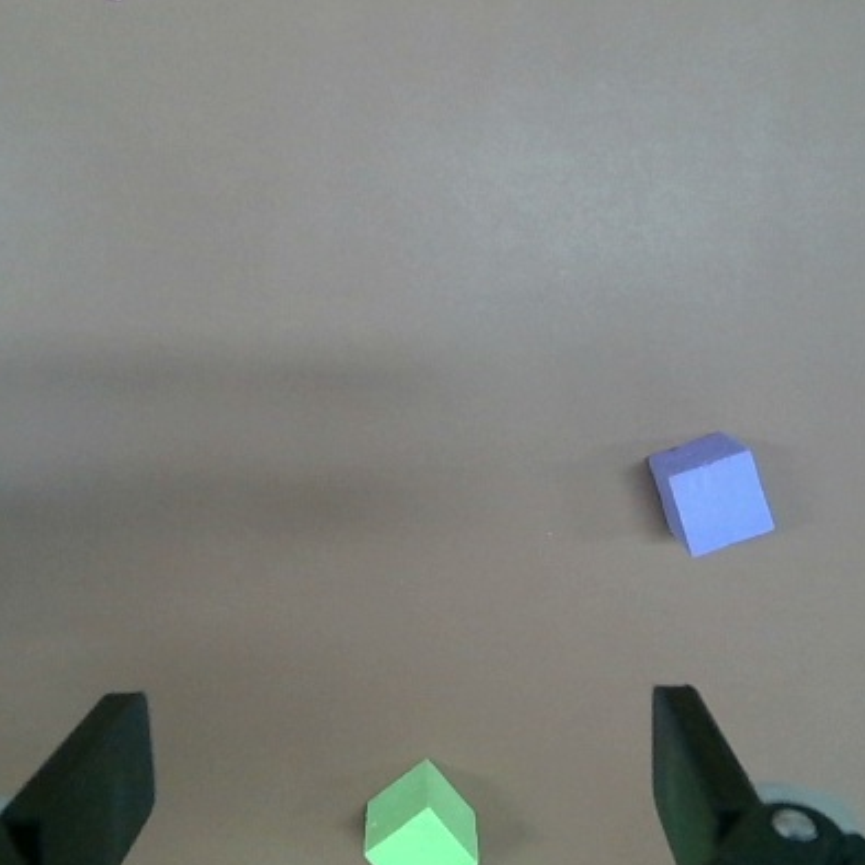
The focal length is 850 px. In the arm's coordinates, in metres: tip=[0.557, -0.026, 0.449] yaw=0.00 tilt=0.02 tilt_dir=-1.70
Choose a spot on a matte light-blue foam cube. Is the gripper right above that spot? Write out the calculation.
Matte light-blue foam cube: at (707, 478)
Spot straight below the gripper: (441, 387)
Gap right in the picture ≈ 0.176 m
Gap up in the picture ≈ -0.056 m
Picture right, in the arm's axes = (cos(yaw), sin(yaw)) = (cos(0.00), sin(0.00)) = (1.000, 0.000)
Picture up, in the arm's axes = (-sin(yaw), cos(yaw)) = (0.000, 1.000)
Move = gap right * picture right + gap up * picture up = 0.176 * (1.000, 0.000) + (-0.056) * (0.000, 1.000) = (0.176, -0.056) m
Goal = tip + move = (0.557, -0.026) + (0.176, -0.056) = (0.733, -0.082) m
Distance to move = sqrt(0.176^2 + (-0.056)^2) = 0.185 m
Lined up (within 0.02 m)? 0.185 >= 0.02, so no
